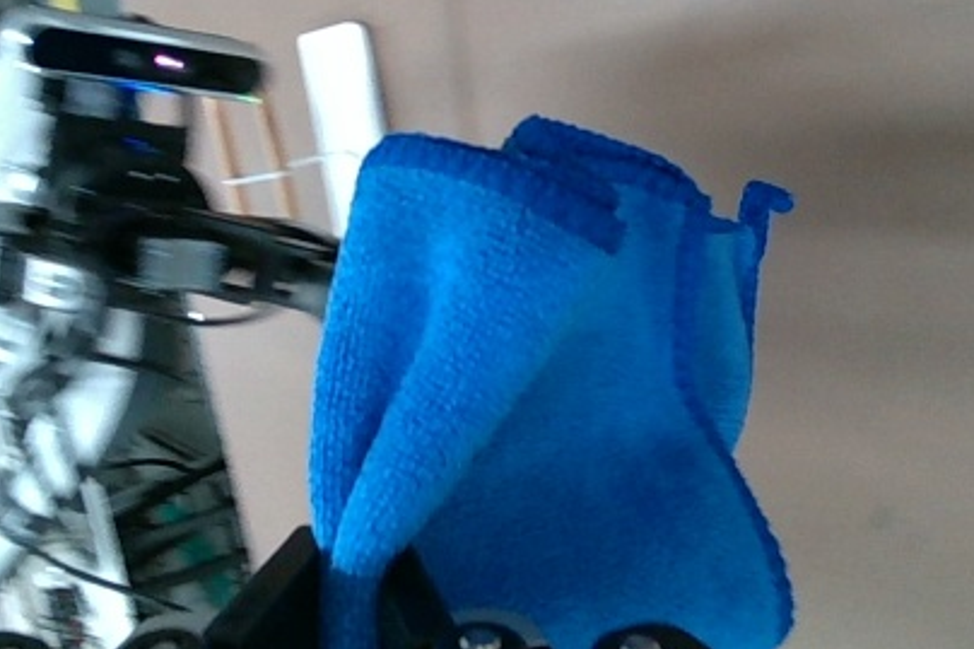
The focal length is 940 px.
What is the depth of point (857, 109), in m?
0.502
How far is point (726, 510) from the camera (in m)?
0.161
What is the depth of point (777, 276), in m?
0.568
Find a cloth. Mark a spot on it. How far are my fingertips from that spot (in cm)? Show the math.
Where the fingertips would meet: at (349, 570), depth ≈ 16.4 cm
Cloth: at (461, 433), depth ≈ 13.9 cm
Ahead = object depth − fingertip depth = 13.9 − 16.4 = -2.5 cm
Right of the fingertips ≈ 1.8 cm
Down from the fingertips ≈ -3.0 cm
Straight-line distance = √(ahead² + right² + down²) = √((-2.5)² + 1.8² + (-3.0)²) = 4.3 cm
